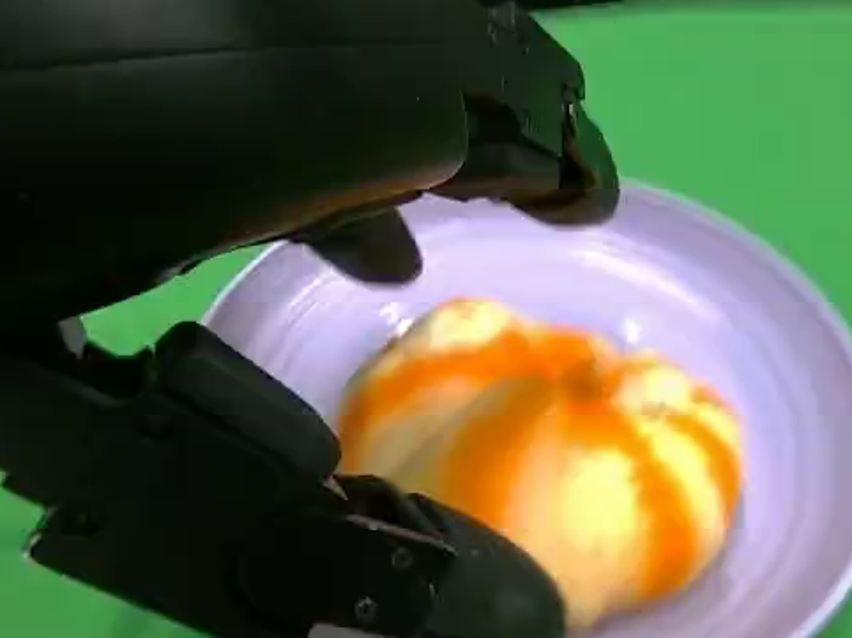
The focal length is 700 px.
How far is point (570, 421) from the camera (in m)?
0.168
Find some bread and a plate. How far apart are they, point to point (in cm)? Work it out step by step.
Bread: pixel (561, 448), depth ≈ 16.3 cm
Plate: pixel (791, 375), depth ≈ 22.3 cm
Gap across the image ≈ 8.2 cm
Depth gap = 22.3 - 16.3 = 6.0 cm
Total distance = √(gap across the image² + depth gap²) = √(8.2² + 6.0²) = 10.2 cm
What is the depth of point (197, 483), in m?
0.085
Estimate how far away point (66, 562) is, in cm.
8.2
